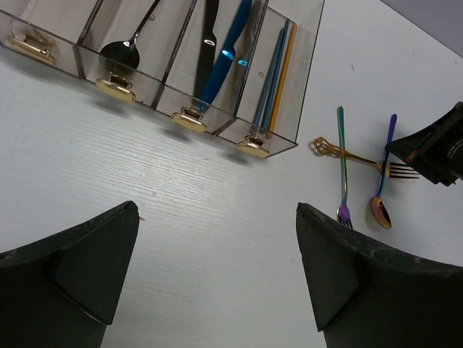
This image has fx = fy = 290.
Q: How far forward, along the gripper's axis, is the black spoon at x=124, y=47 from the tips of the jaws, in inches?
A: around 9 in
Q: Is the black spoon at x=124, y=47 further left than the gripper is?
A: yep
